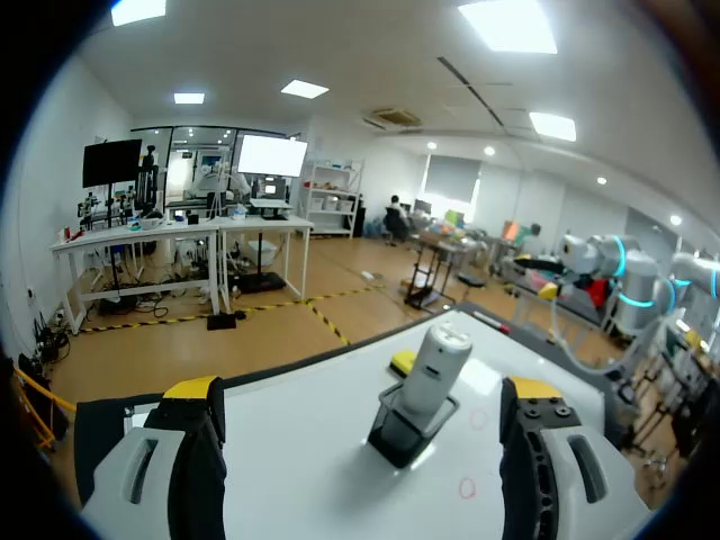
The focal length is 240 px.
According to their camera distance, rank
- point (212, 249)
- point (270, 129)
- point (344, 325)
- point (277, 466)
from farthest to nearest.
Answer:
point (270, 129) > point (344, 325) > point (212, 249) > point (277, 466)

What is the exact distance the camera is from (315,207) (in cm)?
437.1

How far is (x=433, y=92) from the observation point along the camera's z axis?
2.306 meters

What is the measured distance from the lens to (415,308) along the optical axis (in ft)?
8.144

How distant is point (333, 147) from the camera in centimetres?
442.3

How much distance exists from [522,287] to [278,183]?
220.4 centimetres

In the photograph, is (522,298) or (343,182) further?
(343,182)

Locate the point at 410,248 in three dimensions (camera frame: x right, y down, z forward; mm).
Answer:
(993, -668, 5237)

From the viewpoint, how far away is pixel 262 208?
6.422 ft

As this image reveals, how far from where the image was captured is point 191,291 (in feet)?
6.093

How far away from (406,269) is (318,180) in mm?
2579

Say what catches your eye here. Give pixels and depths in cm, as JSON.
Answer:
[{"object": "probe", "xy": [438, 360], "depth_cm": 19.9}]

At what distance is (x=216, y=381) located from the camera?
0.083 metres

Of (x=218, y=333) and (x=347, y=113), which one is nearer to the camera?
(x=218, y=333)

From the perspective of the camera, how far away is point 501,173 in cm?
384.3

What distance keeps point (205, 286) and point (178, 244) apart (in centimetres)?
117.0

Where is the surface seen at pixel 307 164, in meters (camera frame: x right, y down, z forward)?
(-1.168, -2.288, 4.337)

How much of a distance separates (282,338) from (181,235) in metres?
1.048
